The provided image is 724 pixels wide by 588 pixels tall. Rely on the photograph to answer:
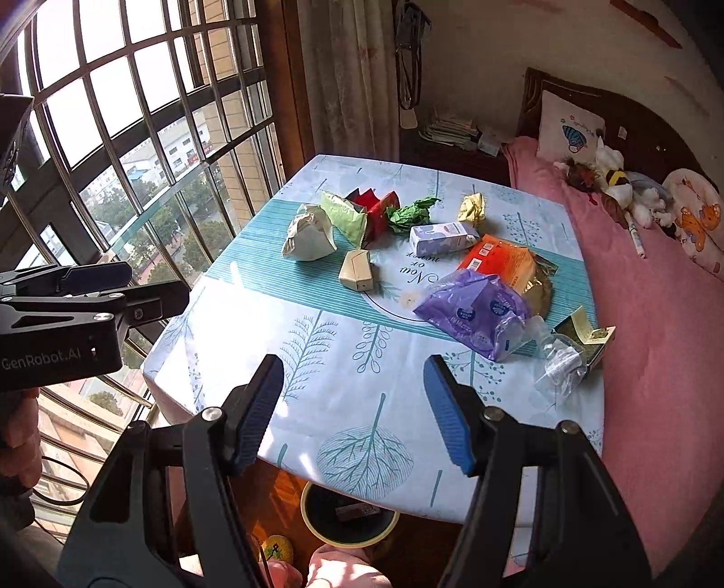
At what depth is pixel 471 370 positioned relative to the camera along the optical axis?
322 millimetres

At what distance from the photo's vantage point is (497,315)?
330 millimetres

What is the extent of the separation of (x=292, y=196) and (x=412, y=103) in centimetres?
91.2

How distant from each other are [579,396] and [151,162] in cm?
97.0

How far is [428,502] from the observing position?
227mm

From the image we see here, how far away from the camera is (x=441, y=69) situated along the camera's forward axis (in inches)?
44.13

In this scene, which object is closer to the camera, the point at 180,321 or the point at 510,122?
the point at 180,321

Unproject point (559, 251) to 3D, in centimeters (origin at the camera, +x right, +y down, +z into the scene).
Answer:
(40.2, -7.1, 44.3)

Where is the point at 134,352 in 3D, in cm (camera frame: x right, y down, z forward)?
(-59.1, 17.3, 56.8)

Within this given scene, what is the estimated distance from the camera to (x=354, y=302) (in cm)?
39.4

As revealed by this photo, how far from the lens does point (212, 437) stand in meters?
0.066

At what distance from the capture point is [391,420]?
0.960ft

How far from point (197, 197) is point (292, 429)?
71.7 cm

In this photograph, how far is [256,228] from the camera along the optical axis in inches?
20.83

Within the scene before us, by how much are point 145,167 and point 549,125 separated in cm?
157.8

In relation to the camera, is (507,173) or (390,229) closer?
(390,229)

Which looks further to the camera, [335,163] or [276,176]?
[276,176]
